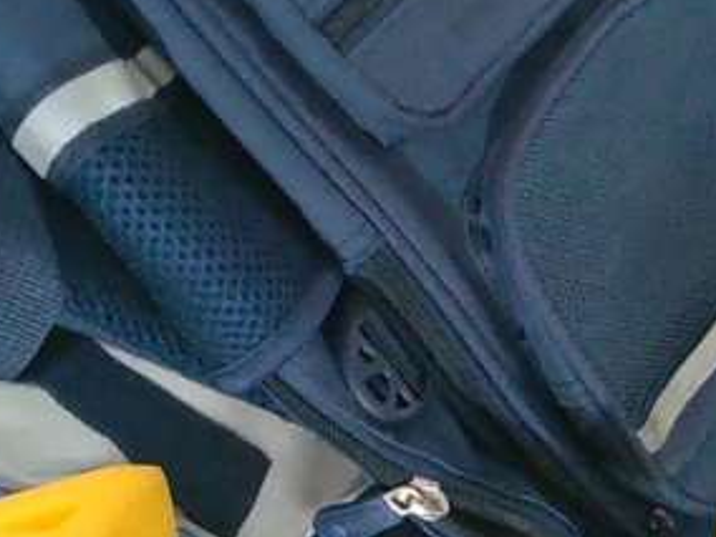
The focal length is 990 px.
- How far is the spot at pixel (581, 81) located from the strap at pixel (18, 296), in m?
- I get 0.172 meters.
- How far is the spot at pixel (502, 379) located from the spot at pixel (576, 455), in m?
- I get 0.036 meters.
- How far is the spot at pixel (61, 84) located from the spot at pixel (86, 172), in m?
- I get 0.020 meters.
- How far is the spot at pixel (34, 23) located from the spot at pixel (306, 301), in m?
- I get 0.084 meters.
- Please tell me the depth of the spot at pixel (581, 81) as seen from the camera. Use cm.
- Around 29.3 centimeters.
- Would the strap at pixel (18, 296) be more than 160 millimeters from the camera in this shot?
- yes
